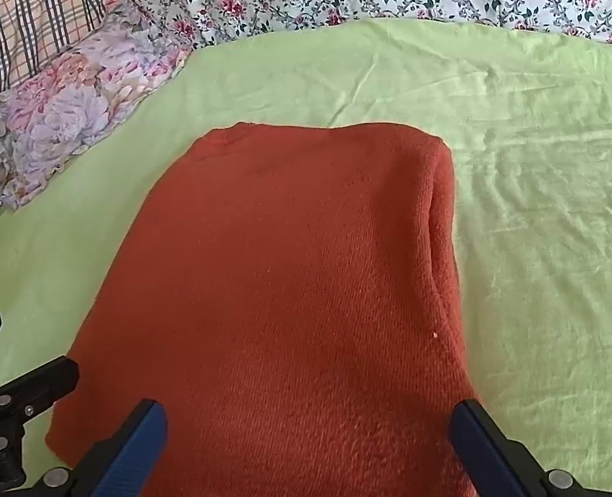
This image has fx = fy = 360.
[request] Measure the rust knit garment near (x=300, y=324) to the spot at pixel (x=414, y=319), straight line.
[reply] 5.3 centimeters
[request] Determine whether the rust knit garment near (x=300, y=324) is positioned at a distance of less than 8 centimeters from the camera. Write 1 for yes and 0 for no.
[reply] 0
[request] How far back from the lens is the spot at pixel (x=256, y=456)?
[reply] 12.7 centimeters
